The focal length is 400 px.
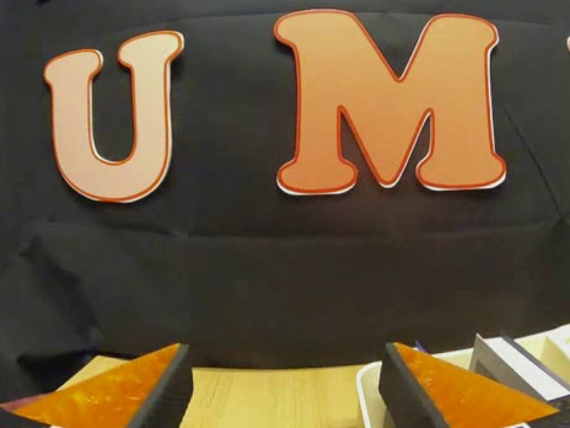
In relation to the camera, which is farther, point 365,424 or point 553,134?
point 553,134

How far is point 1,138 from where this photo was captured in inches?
26.00

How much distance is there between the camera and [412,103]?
21.98 inches

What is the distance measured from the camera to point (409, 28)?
1.761 ft

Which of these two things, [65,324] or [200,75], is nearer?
[200,75]

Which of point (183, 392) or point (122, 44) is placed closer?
point (183, 392)

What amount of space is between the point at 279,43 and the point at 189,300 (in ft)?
1.708

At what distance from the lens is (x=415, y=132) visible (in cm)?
56.8

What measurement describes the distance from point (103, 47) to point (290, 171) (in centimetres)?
42.8

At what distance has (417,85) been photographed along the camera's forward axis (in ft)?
1.810

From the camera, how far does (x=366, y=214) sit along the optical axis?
24.15 inches

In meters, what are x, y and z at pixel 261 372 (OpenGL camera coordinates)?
(-0.044, -0.352, -0.712)

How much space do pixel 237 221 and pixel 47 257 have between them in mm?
440

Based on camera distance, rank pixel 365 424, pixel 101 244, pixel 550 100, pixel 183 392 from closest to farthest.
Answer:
1. pixel 183 392
2. pixel 365 424
3. pixel 550 100
4. pixel 101 244

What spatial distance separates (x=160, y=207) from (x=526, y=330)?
740mm

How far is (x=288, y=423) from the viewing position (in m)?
0.543

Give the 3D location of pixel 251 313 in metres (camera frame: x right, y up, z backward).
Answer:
(-0.059, -0.202, -0.683)

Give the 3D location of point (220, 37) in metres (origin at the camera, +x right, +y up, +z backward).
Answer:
(-0.104, 0.319, -0.565)

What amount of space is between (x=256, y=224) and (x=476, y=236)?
1.225ft

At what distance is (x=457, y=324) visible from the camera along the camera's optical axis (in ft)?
2.133

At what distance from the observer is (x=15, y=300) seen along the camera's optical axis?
68.0 centimetres

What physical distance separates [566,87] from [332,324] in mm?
650

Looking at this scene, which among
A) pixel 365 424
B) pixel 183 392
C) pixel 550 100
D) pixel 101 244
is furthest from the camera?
pixel 101 244
